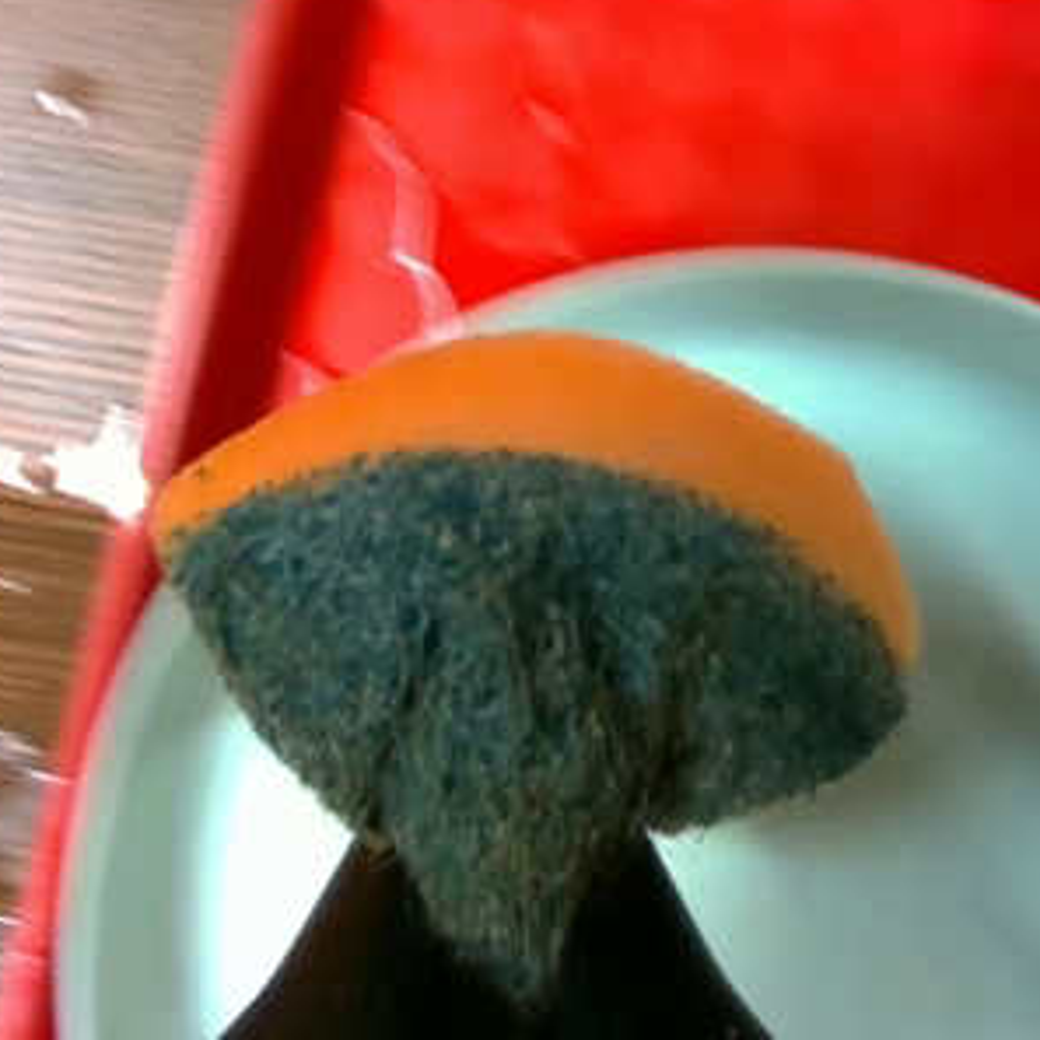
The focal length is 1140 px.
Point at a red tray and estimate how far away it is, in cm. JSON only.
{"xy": [674, 12], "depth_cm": 17.8}
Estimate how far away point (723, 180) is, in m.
0.176
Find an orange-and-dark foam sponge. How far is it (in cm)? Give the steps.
Location: (534, 569)
Edge pixels: (383, 367), (716, 818)
Size in pixels = √((716 − 383)² + (818 − 367)²) = 561 px
True size ≈ 4.0 cm
Distance from the camera = focal length × true size / size in pixels = 1140 × 4.0 / 561 = 8.1 cm
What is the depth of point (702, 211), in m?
0.175
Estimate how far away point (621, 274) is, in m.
0.159
